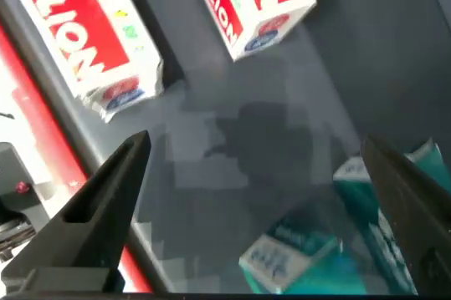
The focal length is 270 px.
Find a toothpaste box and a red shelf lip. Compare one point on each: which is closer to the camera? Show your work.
Toothpaste box: pixel (97, 38), depth ≈ 10.6 cm
Red shelf lip: pixel (53, 148), depth ≈ 14.2 cm
Comparison: 10.6 < 14.2
Closer: toothpaste box
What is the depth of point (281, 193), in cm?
18.5
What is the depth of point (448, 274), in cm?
7.1
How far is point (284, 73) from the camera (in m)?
0.187
